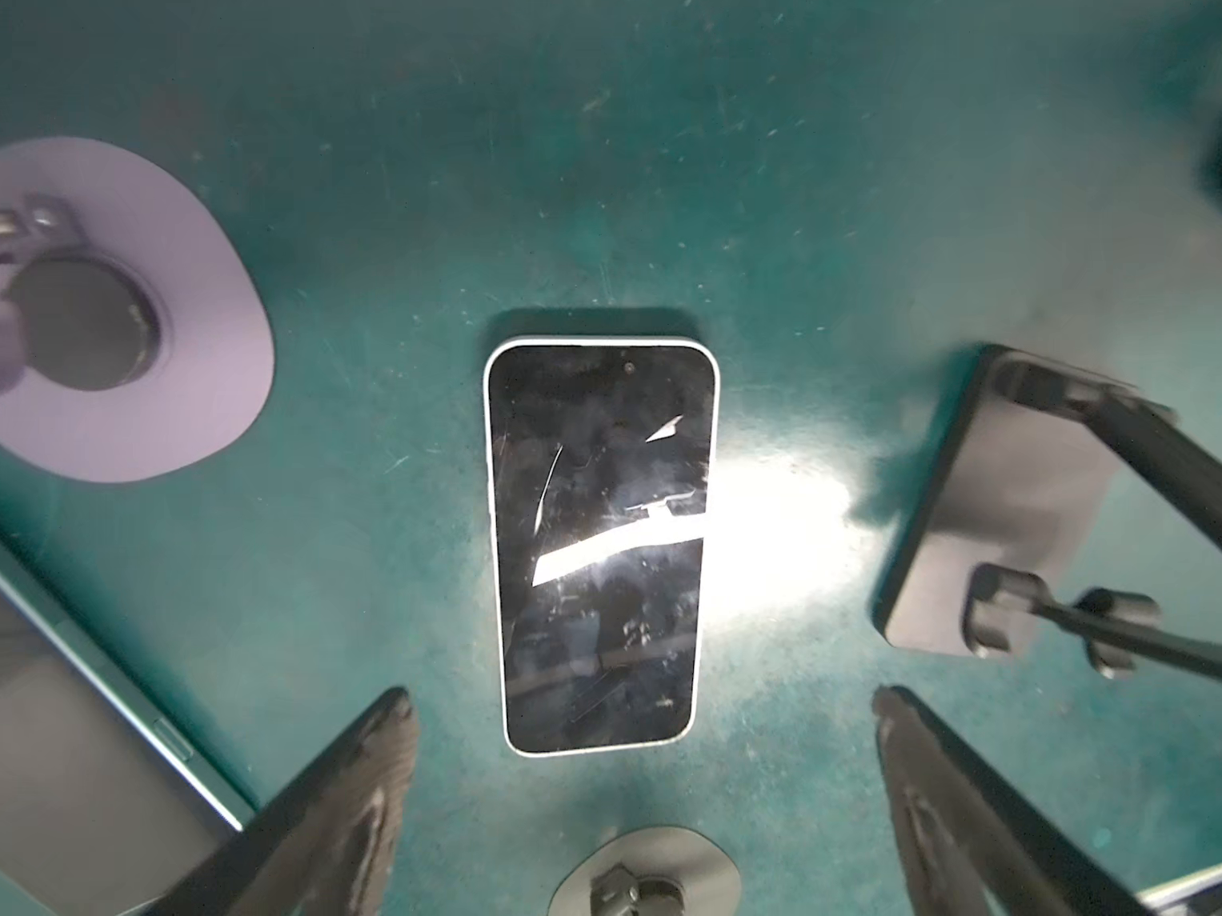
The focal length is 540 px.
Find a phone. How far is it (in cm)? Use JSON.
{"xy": [601, 546], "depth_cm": 18.4}
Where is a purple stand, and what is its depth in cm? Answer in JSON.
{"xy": [93, 322], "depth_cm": 14.1}
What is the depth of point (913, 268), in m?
0.180
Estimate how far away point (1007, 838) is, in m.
0.064
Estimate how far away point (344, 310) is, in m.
0.156
